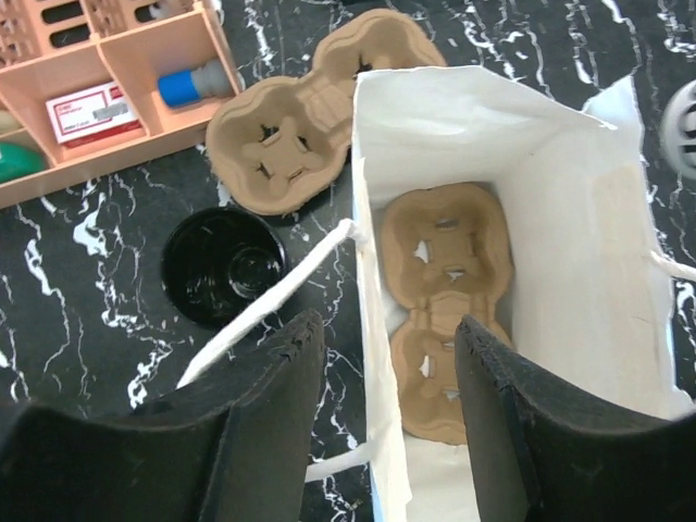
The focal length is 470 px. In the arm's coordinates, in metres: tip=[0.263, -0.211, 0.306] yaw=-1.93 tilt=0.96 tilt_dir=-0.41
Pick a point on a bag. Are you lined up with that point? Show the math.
Bag: at (452, 125)
Where the gripper would land if lowered straight down: (367, 308)
Error right in the image ≈ 0.034 m
Error up in the image ≈ 0.091 m
Image right, in the arm's axes = (cos(yaw), sin(yaw)) = (cos(-1.93), sin(-1.93)) = (-0.352, -0.936)
Image up, in the arm's axes = (-sin(yaw), cos(yaw)) = (0.936, -0.352)
Move = error right · image right + error up · image up = 0.034 · (-0.352, -0.936) + 0.091 · (0.936, -0.352) = (0.073, -0.064) m
Target = tip + move = (0.263, -0.211) + (0.073, -0.064) = (0.336, -0.275) m
Distance to move = √(0.073² + (-0.064)²) = 0.097 m
Lined up (within 0.02 m)? 0.097 ≥ 0.02, so no
